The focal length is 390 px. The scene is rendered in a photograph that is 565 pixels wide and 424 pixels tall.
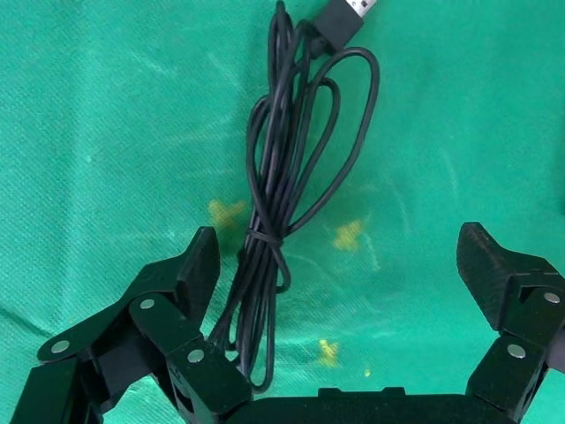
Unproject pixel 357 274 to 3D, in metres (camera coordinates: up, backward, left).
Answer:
(-0.029, -0.177, -0.035)

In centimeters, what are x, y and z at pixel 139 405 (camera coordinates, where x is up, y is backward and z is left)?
(-8.0, -16.4, 5.9)

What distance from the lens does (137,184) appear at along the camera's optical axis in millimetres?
149

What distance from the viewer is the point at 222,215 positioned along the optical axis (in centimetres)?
15.8

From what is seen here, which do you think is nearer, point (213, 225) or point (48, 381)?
point (48, 381)

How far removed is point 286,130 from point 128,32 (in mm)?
65

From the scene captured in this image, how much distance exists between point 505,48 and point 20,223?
217 millimetres

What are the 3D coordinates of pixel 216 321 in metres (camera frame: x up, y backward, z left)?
(-0.046, -0.162, 0.027)

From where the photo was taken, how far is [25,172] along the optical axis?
0.140 meters

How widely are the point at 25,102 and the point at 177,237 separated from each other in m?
0.068

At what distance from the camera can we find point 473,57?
6.78 inches

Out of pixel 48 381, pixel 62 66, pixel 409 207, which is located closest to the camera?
pixel 48 381

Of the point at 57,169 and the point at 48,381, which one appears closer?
the point at 48,381

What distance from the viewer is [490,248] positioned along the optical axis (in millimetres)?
122

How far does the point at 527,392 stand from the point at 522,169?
0.152 metres

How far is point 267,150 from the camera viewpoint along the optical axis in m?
0.149

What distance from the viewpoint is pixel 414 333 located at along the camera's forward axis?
0.191m

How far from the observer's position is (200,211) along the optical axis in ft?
0.510

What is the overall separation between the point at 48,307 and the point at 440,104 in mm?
183

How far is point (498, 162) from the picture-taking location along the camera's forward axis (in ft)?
0.607

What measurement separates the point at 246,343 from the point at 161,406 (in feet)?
0.161

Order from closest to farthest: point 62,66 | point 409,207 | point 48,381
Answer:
point 48,381 < point 62,66 < point 409,207

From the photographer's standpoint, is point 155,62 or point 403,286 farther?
point 403,286
